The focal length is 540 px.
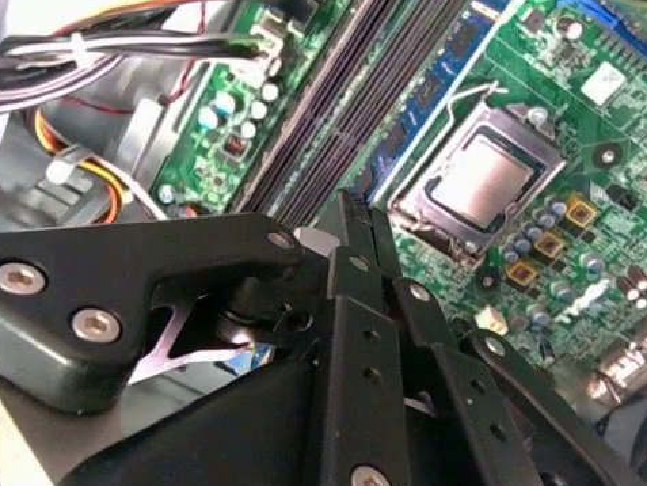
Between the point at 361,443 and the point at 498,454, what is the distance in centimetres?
2.5

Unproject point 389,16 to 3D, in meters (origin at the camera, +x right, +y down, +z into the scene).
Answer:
(0.025, -0.084, 0.202)

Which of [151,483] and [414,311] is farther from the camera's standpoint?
[414,311]

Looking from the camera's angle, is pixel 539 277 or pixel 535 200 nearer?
pixel 535 200

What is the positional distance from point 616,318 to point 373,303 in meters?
0.206

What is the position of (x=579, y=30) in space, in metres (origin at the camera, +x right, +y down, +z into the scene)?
(0.091, -0.075, 0.193)

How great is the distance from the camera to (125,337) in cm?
7.4

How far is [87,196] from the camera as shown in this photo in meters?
0.215

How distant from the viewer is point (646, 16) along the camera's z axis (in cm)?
15.8

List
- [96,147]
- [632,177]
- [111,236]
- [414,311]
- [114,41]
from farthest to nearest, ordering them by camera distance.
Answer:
[96,147]
[632,177]
[114,41]
[414,311]
[111,236]

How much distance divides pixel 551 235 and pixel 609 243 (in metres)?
0.032

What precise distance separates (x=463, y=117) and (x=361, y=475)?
0.181 metres

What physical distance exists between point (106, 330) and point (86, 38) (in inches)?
4.67

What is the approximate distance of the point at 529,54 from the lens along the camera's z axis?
20.8cm

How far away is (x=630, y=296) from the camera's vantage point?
0.258 meters

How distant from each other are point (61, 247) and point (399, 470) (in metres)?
0.060

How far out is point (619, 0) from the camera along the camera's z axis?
0.543 ft

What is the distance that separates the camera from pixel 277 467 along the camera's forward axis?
0.227ft

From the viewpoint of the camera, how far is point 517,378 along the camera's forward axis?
0.114 meters

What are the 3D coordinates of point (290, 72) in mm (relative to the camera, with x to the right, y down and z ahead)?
(-13, -67, 214)

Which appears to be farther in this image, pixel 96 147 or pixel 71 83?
pixel 96 147

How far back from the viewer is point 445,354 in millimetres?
102

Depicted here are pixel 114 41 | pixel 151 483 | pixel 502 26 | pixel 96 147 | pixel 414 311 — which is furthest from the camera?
pixel 96 147
